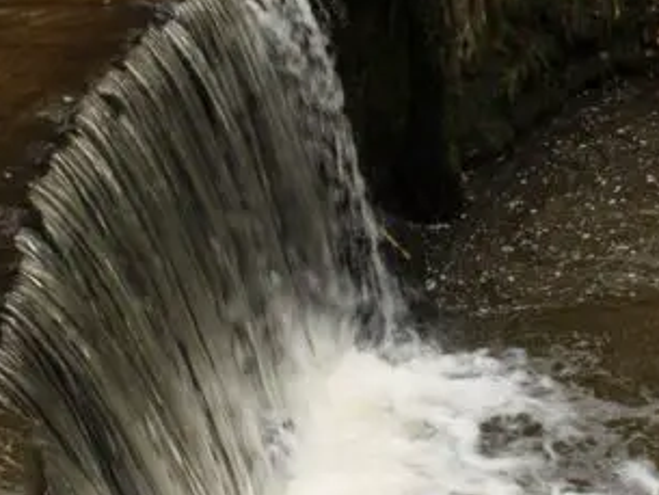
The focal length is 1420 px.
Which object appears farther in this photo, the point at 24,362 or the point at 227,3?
the point at 227,3

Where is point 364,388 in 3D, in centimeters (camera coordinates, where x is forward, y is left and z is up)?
(967, -24, -95)

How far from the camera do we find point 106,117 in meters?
7.77

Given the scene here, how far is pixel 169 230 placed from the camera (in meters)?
8.08

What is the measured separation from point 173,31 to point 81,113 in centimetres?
134

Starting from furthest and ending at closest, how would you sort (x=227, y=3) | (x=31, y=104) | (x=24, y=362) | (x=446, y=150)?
(x=446, y=150) → (x=227, y=3) → (x=31, y=104) → (x=24, y=362)

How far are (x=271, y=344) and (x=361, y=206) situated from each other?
5.98 ft

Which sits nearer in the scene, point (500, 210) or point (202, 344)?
point (202, 344)

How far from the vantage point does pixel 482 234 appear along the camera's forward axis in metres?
11.2

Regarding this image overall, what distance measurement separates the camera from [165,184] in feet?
26.8

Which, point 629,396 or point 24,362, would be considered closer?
point 24,362

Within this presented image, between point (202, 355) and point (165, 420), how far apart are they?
980mm

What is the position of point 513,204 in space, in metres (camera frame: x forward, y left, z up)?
(11.50, -1.49, 0.35)

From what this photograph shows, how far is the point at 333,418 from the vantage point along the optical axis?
9.38 meters

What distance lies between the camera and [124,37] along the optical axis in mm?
8560

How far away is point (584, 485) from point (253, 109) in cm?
325

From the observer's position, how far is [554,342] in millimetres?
9617

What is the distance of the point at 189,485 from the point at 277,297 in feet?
8.05

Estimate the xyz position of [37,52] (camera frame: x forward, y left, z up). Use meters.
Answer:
(8.41, 1.63, 1.10)

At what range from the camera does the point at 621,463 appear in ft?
27.3

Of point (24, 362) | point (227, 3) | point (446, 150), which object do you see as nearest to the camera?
point (24, 362)

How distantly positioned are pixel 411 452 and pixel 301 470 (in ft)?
2.26

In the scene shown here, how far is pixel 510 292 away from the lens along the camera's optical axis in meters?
10.3
